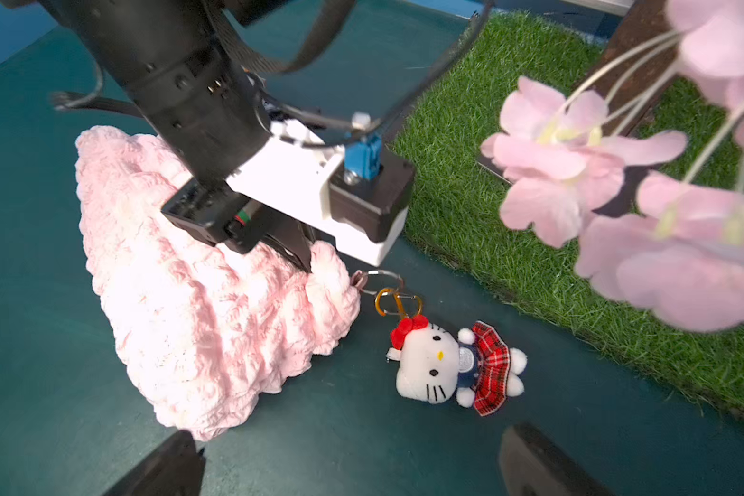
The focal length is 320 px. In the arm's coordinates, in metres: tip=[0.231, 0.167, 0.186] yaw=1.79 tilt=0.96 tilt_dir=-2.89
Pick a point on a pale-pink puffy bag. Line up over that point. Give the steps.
Pale-pink puffy bag: pixel (220, 319)
Spot straight below the gripper: (355, 456)
Error right in the image ≈ -0.093 m
Error up in the image ≈ 0.080 m
Image right, in the arm's axes = (cos(yaw), sin(yaw)) = (cos(1.79), sin(1.79)) = (-0.217, 0.976)
Image up, in the arm's axes = (-sin(yaw), cos(yaw)) = (-0.976, -0.217)
Move = error right × image right + error up × image up = -0.093 × (-0.217, 0.976) + 0.080 × (-0.976, -0.217) = (-0.058, -0.108) m
New position = tip + move = (0.231, 0.167) + (-0.058, -0.108) = (0.173, 0.059) m
Length of the move = √((-0.058)² + (-0.108)²) = 0.123 m
Lined up to begin with (within 0.02 m)? 0.123 ≥ 0.02, so no
